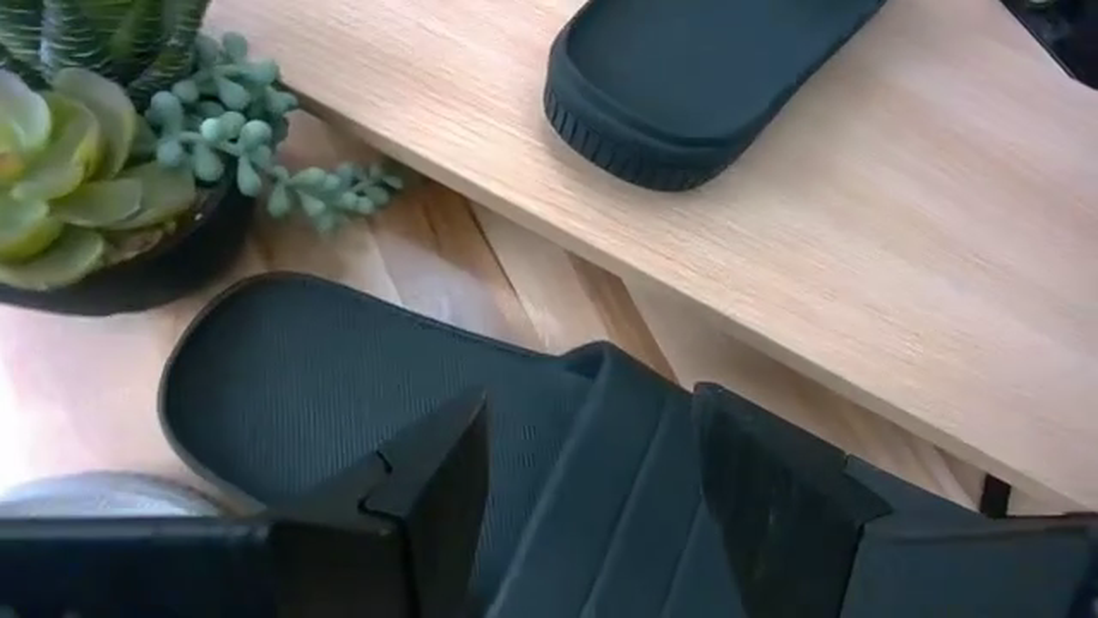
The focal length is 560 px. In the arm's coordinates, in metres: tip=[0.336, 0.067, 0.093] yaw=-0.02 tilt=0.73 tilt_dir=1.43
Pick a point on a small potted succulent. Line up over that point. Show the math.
Small potted succulent: pixel (143, 110)
Where the gripper would land: (559, 458)
Error right in the picture: about -0.128 m
Error up in the picture: about 0.091 m
Picture right, in the arm's axes = (cos(yaw), sin(yaw)) = (cos(-0.02), sin(-0.02)) = (1.000, -0.020)
Picture up, in the arm's axes = (-sin(yaw), cos(yaw)) = (0.020, 1.000)
Move = error right * picture right + error up * picture up = -0.128 * (1.000, -0.020) + 0.091 * (0.020, 1.000) = (-0.126, 0.094) m
Goal = tip + move = (0.336, 0.067) + (-0.126, 0.094) = (0.210, 0.161) m
Length of the move = sqrt((-0.126)^2 + 0.094^2) = 0.157 m
Already lined up (within 0.02 m)? 0.157 >= 0.02, so no
